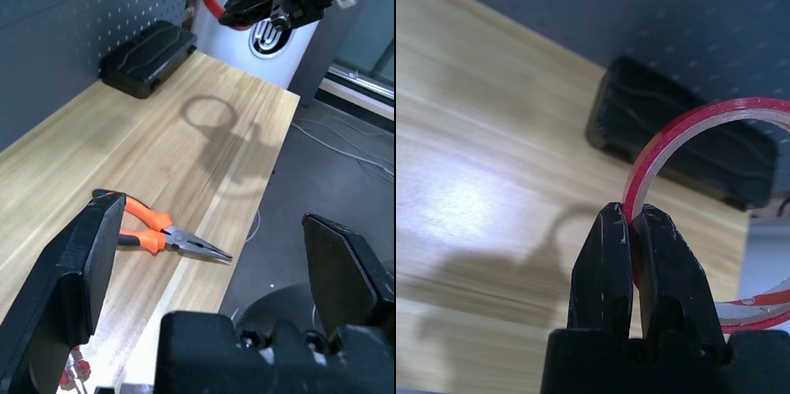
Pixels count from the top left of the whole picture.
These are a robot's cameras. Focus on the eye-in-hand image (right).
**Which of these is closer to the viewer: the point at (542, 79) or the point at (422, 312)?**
point at (422, 312)

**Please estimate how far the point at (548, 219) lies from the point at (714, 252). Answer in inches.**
7.0

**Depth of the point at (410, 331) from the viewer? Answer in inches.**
9.1

